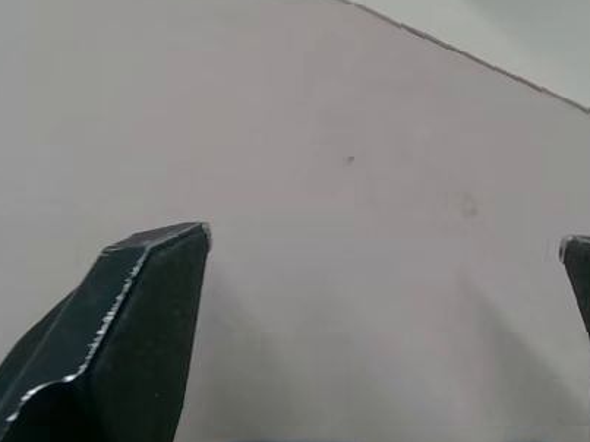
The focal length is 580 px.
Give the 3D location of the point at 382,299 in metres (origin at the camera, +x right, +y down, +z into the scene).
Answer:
(0.020, 0.018, 0.131)

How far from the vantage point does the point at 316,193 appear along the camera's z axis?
14.3cm

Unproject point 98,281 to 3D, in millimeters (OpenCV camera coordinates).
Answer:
(-23, 7, 72)

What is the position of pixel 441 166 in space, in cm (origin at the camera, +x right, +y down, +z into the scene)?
(4.1, -1.5, 15.8)

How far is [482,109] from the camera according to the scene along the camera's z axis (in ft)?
0.572

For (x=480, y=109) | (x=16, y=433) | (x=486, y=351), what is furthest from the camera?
(x=480, y=109)

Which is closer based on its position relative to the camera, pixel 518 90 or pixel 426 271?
pixel 426 271

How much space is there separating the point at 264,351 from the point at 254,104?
0.069m

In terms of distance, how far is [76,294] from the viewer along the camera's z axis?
0.070 m

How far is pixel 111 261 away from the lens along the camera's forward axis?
0.075 meters

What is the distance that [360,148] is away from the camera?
0.155 meters

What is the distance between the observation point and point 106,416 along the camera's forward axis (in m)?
0.063

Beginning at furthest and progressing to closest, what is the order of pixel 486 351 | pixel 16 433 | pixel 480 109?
1. pixel 480 109
2. pixel 486 351
3. pixel 16 433

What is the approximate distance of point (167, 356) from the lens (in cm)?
8.0

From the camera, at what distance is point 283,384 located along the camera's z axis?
4.33 inches

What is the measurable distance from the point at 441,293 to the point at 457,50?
91mm

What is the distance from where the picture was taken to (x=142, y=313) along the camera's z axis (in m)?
0.072

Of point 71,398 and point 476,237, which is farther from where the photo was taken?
point 476,237

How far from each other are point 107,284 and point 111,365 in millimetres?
11

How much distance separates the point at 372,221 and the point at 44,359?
0.308ft

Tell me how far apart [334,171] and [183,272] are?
6.9cm

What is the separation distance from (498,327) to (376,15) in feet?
0.351

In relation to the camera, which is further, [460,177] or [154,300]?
[460,177]
